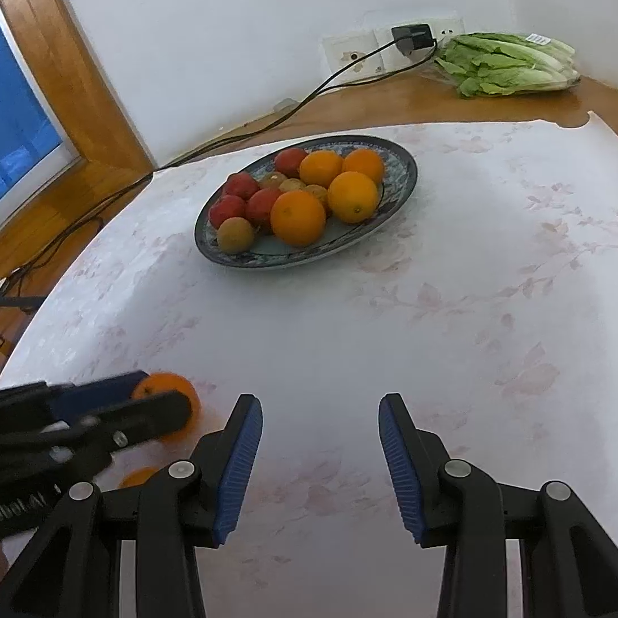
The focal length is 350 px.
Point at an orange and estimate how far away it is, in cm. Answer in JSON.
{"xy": [297, 216], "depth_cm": 20.4}
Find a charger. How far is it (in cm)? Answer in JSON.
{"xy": [410, 37], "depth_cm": 38.5}
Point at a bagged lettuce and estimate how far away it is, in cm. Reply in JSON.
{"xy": [486, 62], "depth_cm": 32.5}
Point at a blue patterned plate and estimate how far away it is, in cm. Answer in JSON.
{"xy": [269, 251], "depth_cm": 23.3}
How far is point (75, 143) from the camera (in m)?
0.404
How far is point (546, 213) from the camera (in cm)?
18.6
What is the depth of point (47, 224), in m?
0.472
